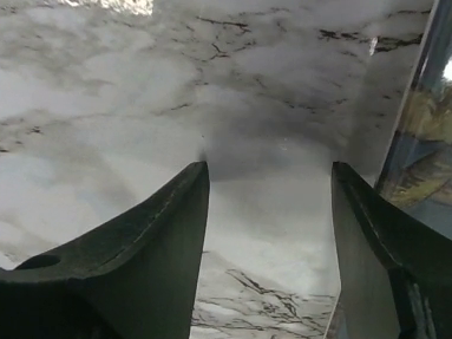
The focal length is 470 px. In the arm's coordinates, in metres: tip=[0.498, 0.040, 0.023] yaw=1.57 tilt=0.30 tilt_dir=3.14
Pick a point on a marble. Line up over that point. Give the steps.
Marble: at (141, 1)
Spot straight below the gripper: (268, 166)
Offset right in the image ≈ -0.031 m
Offset up in the image ≈ 0.057 m
Image right, in the arm's axes = (cos(yaw), sin(yaw)) = (cos(1.57), sin(1.57)) = (0.001, 1.000)
Image up, in the arm's axes = (-sin(yaw), cos(yaw)) = (-1.000, 0.001)
Move = offset right · image right + offset up · image up = -0.031 · (0.001, 1.000) + 0.057 · (-1.000, 0.001) = (-0.057, -0.031) m
Goal = tip + move = (0.498, 0.040) + (-0.057, -0.031) = (0.441, 0.009) m
Length of the move = √((-0.057)² + (-0.031)²) = 0.065 m
Lined up to begin with (within 0.02 m)? 0.065 ≥ 0.02, so no
